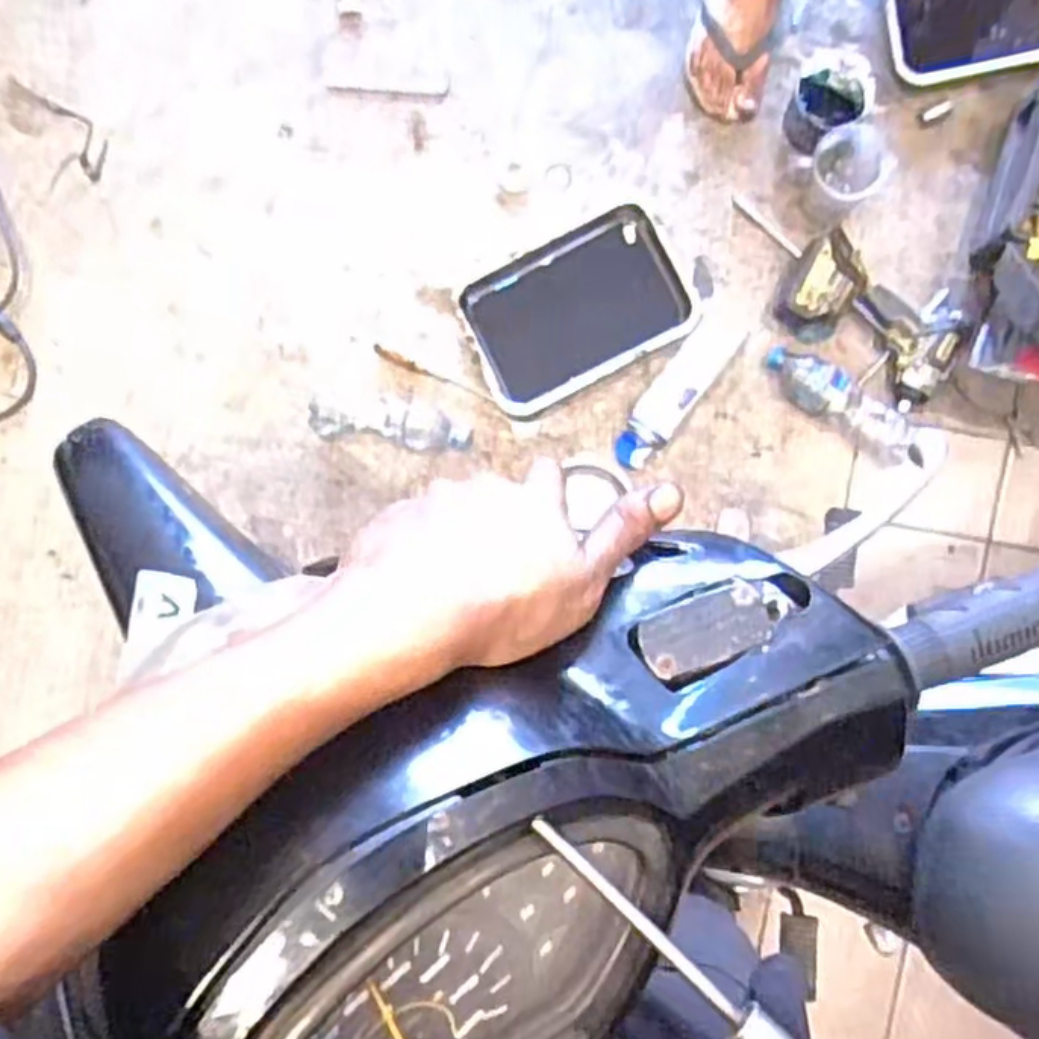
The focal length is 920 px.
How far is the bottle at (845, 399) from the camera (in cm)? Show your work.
Edge pixels: (766, 357), (925, 453)
Physical size ≈ 26.8 cm
Apparent size = √((925 - 766)² + (453 - 357)²) = 186 px
Distance = focal length · physical size / apparent size = 920 · 26.8 / 186 = 132.6 cm
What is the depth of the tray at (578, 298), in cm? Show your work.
Edge pixels: (479, 361), (672, 257)
Physical size ≈ 32.0 cm
Apparent size = √((672 - 479)² + (361 - 257)²) = 219 px
Distance = focal length · physical size / apparent size = 920 · 32.0 / 219 = 134.4 cm
